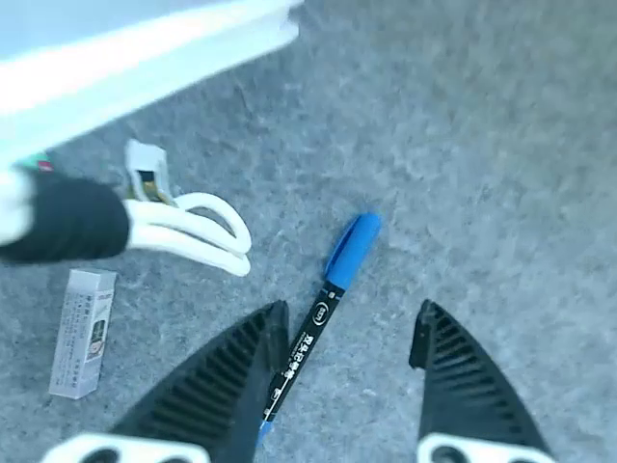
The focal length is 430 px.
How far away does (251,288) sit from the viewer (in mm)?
222

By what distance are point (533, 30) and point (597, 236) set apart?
0.377ft

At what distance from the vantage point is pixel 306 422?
222mm

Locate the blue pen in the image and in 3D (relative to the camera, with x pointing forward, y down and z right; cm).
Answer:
(348, 242), at (21.7, 0.5, 1.5)

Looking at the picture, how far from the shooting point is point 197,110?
0.739 ft

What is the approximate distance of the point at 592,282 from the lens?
228 millimetres

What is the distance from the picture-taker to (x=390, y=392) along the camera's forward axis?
0.223 meters

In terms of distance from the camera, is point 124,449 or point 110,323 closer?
point 124,449

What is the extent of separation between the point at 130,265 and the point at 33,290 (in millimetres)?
50

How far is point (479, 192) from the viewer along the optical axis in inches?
8.99

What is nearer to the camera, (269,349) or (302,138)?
(269,349)

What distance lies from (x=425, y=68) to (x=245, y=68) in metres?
0.095

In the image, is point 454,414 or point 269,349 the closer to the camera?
point 454,414

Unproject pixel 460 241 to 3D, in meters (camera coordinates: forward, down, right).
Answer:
(0.227, 0.005, 0.074)

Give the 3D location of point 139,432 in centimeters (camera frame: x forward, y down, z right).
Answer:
(7.9, 3.7, -3.3)

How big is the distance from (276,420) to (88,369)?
0.094 m

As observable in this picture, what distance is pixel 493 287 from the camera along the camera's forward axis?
0.226 metres

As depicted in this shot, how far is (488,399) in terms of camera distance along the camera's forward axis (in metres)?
0.088
